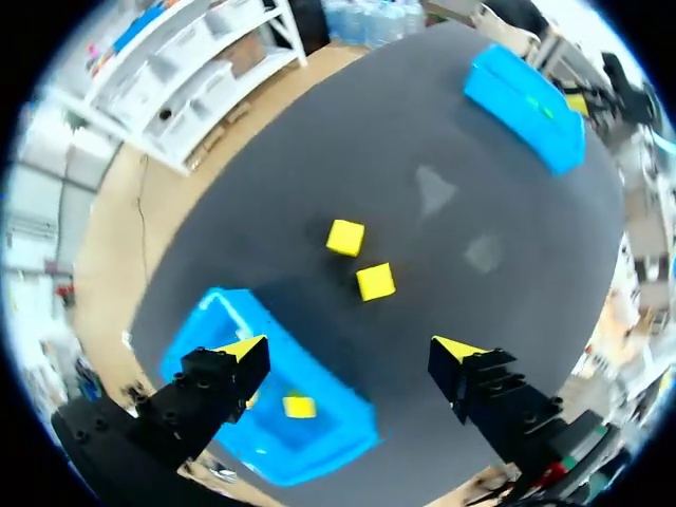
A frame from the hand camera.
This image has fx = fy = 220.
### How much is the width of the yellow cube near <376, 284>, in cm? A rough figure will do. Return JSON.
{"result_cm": 4}

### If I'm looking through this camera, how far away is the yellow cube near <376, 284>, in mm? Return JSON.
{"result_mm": 220}

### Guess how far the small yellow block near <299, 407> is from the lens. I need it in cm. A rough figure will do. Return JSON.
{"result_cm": 20}

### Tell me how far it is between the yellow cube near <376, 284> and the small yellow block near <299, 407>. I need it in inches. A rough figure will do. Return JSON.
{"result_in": 6}

